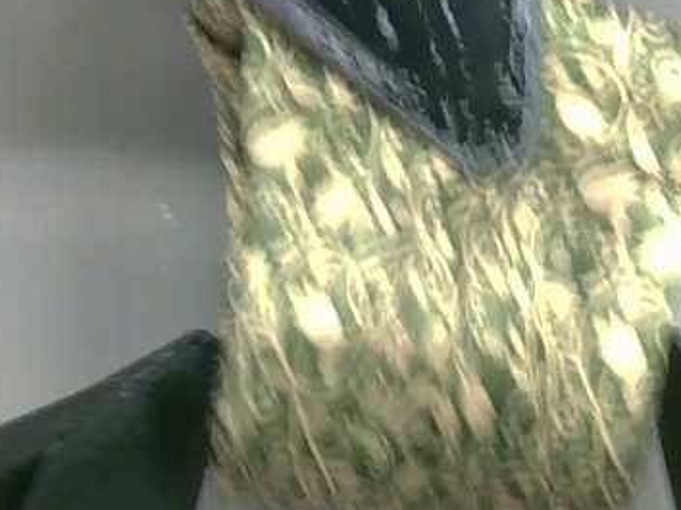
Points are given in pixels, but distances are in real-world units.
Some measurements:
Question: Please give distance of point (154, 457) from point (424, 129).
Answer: 6.3 cm.

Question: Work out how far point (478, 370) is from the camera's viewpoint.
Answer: 10.5 cm.

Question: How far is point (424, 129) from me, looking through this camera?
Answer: 10.9 cm.

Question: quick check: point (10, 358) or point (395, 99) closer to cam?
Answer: Point (395, 99).

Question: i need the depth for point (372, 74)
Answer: 10.5 cm.

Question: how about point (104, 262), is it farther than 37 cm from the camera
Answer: No.

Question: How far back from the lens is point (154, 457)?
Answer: 11.7 cm.

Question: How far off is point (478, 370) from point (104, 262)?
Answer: 9.1 cm.

